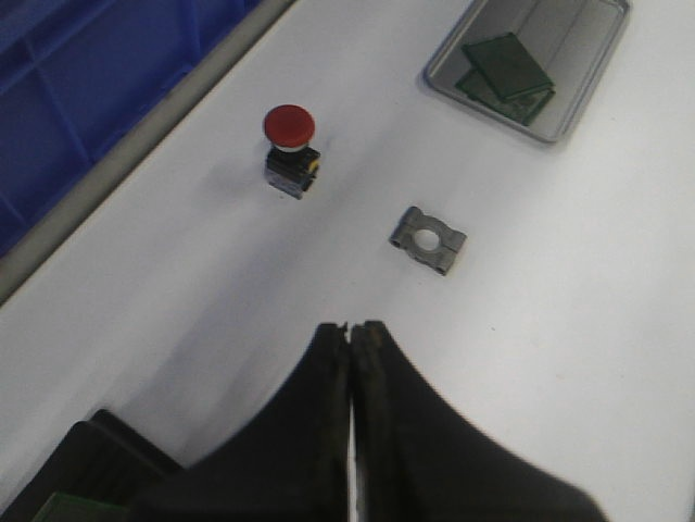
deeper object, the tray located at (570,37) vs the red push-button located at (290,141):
The tray.
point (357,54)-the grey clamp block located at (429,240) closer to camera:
The grey clamp block located at (429,240).
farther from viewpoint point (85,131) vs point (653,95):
Point (653,95).
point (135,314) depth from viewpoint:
0.40 m.
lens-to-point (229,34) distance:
0.49 m.
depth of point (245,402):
0.38 m.
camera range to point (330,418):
0.08 m.
